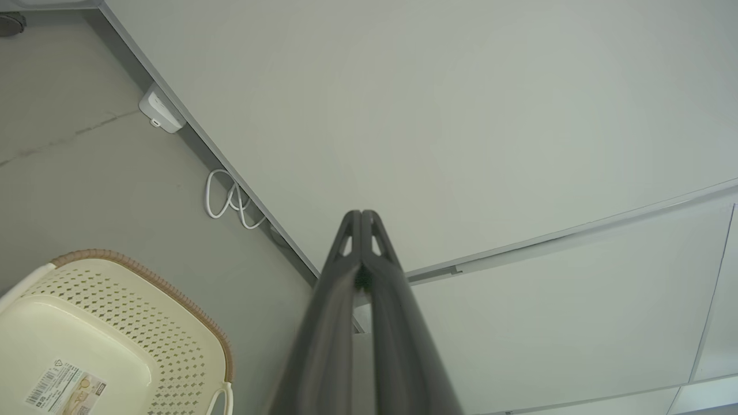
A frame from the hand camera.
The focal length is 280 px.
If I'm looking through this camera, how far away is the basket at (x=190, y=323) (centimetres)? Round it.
42 centimetres
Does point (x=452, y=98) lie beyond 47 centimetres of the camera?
yes
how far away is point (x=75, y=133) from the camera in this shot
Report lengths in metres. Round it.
0.47 metres
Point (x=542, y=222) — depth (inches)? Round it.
30 inches
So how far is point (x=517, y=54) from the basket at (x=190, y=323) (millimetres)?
744 millimetres
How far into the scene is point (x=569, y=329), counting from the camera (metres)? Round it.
1.03 metres
